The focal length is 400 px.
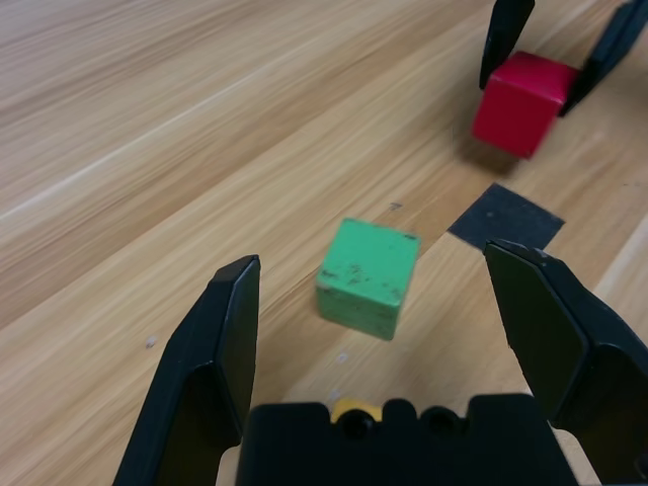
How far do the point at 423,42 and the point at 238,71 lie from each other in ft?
0.536

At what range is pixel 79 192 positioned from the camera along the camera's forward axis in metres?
0.259

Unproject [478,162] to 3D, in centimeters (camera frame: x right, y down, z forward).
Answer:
(10.1, -5.5, 26.2)

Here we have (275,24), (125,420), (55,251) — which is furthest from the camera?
(275,24)

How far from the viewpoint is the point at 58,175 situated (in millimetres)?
269

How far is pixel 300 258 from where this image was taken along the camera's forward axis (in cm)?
22.7

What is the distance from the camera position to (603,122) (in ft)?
0.924

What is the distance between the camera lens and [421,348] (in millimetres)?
195

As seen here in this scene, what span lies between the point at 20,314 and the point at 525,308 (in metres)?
0.235

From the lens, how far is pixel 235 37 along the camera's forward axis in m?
0.359

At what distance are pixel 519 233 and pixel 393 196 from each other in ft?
0.251

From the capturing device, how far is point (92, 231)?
240 millimetres

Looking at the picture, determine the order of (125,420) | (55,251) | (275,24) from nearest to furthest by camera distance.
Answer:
1. (125,420)
2. (55,251)
3. (275,24)

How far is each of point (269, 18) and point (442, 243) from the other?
283mm

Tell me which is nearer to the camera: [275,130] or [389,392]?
[389,392]

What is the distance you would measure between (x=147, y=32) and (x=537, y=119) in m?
0.343

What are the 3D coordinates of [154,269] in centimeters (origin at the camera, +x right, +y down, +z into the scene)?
(-9.5, 1.3, 22.4)

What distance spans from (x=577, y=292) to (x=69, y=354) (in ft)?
0.699

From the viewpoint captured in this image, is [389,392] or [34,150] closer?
[389,392]

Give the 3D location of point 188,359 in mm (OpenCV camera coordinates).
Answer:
(-26, 22, 76)

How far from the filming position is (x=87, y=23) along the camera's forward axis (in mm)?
376

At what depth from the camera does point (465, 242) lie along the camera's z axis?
0.229 metres

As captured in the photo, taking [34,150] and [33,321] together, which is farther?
[34,150]
